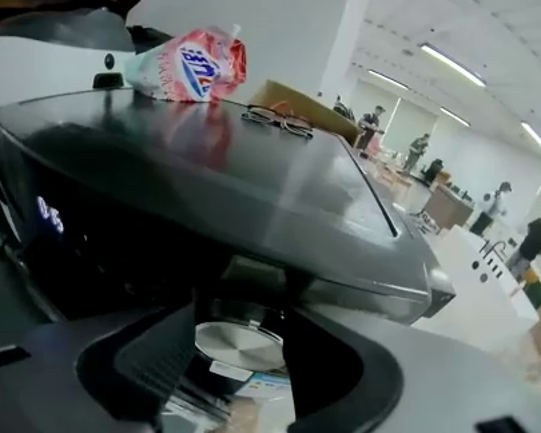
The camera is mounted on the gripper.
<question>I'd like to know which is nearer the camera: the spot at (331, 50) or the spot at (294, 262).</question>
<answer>the spot at (294, 262)</answer>
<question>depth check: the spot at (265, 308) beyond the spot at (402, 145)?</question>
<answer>nope</answer>
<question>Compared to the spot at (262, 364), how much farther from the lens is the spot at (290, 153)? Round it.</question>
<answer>7 cm</answer>
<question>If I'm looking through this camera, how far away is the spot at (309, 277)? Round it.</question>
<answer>10 cm</answer>
